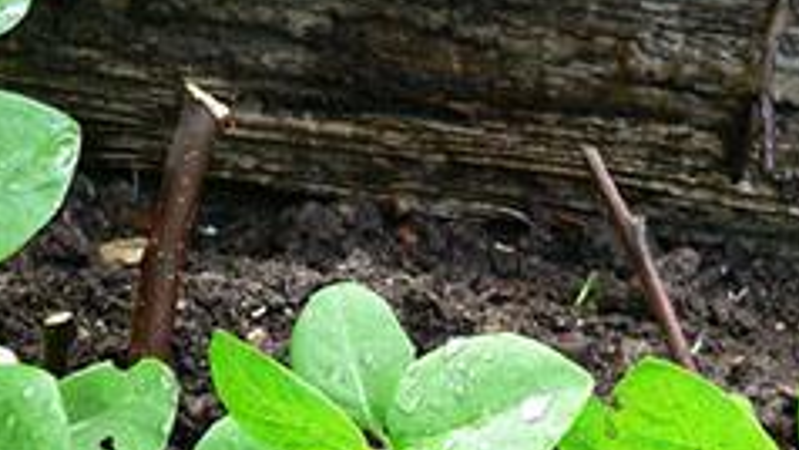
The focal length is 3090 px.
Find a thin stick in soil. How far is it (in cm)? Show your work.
Position in the image: (176, 223)
Edge pixels: (142, 357), (203, 92)
Size in pixels = sqrt((203 - 142)^2 + (357 - 92)^2) = 272 px
True size: about 7.2 cm
Distance from the camera = focal length * true size / size in pixels = 3090 * 7.2 / 272 = 81.8 cm
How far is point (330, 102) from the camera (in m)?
0.904
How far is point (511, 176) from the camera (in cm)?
91.6
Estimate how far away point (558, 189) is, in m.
0.919
